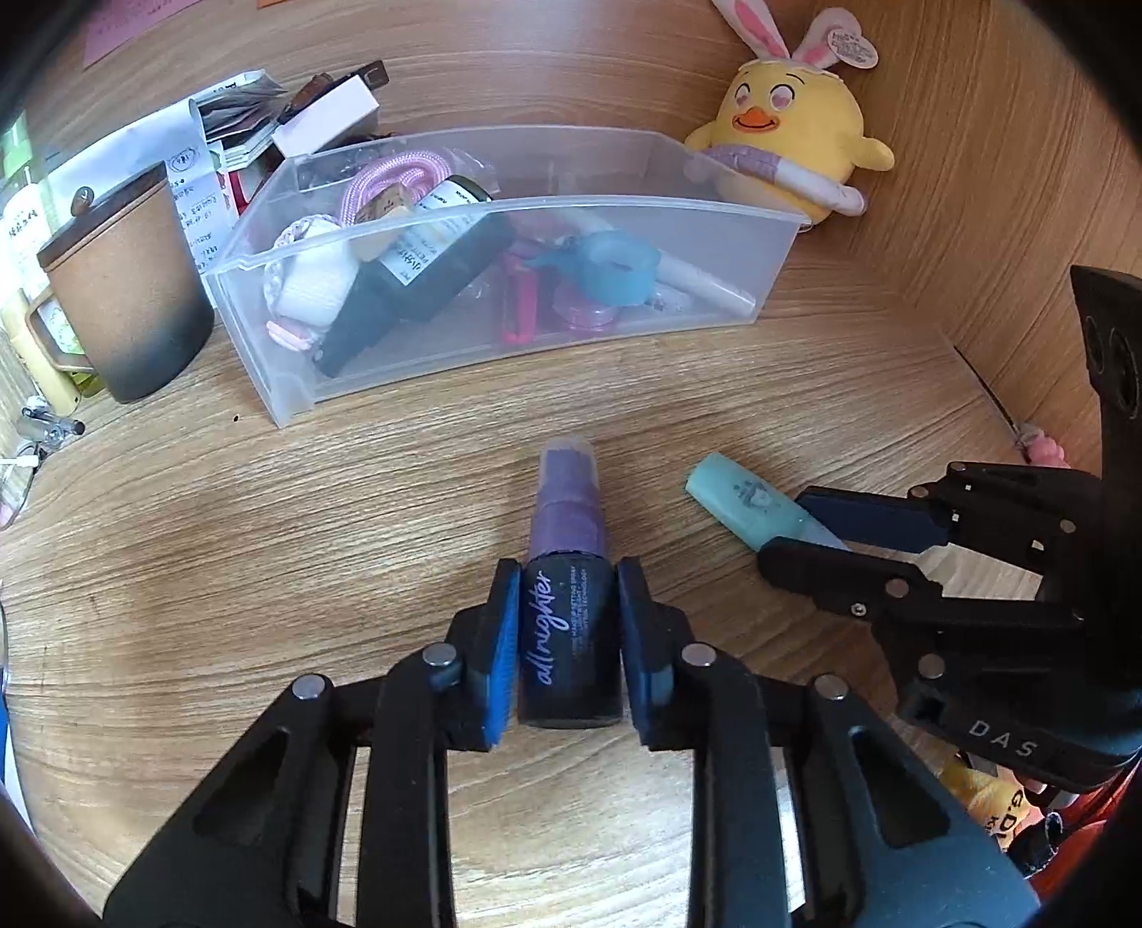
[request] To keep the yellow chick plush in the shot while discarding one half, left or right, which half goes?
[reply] Left.
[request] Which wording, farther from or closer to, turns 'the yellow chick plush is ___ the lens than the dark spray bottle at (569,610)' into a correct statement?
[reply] Farther from.
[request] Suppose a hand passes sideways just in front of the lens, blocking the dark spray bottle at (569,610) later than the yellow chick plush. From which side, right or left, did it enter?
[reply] Right.
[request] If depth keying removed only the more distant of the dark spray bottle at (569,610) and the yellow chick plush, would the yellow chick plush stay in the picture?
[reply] No.
